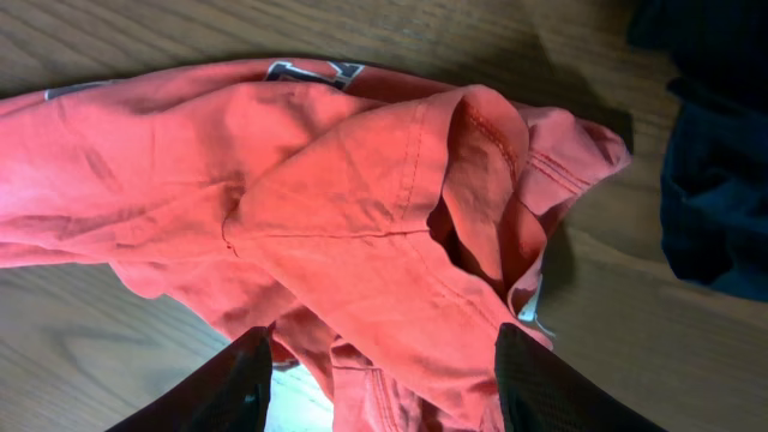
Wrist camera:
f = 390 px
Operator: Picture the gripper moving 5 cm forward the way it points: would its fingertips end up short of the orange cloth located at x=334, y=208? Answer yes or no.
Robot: Yes.
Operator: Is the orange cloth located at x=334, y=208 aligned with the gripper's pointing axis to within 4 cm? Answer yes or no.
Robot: Yes.
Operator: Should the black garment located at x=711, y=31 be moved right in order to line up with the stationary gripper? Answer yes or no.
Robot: No.
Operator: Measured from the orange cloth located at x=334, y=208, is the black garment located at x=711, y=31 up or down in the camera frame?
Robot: Up.
